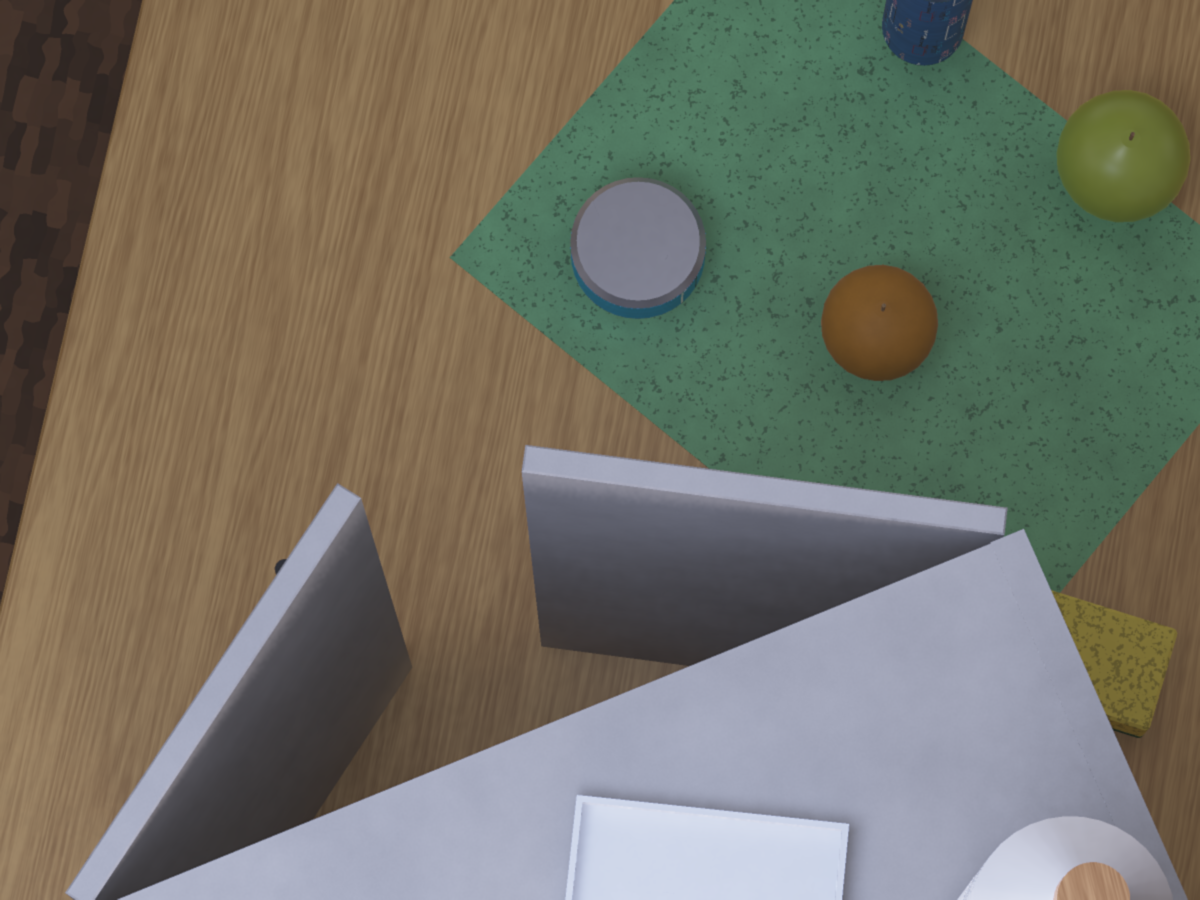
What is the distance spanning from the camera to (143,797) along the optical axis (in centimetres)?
199.5

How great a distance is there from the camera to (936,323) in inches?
99.69

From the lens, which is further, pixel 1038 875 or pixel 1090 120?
pixel 1090 120

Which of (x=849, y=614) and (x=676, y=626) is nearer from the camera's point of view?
(x=849, y=614)

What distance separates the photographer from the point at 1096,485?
8.379ft

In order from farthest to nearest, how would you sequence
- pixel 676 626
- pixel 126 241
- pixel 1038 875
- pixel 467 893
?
pixel 126 241, pixel 676 626, pixel 467 893, pixel 1038 875

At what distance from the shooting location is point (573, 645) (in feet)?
8.241

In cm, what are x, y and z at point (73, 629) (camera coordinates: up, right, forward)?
(-11.2, -32.7, 253.8)

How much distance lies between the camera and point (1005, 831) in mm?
1989

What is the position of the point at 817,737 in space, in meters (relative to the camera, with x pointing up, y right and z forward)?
(-0.141, 0.107, 2.000)

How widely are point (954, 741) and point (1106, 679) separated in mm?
511

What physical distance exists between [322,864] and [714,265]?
27.92 inches

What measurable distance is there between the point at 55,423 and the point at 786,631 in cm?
71.3

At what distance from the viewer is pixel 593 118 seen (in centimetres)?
260.7

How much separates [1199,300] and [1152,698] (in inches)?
10.45

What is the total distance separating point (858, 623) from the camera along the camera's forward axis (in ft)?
6.600

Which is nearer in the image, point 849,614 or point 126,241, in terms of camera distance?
point 849,614

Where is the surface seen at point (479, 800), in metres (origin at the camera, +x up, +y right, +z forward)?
(-0.171, -0.059, 1.994)

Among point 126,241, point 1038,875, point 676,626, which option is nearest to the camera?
point 1038,875

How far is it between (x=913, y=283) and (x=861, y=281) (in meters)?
0.033

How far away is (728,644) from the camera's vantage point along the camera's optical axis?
7.986ft

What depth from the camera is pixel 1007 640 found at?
2.010 meters

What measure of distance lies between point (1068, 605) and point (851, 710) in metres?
0.526
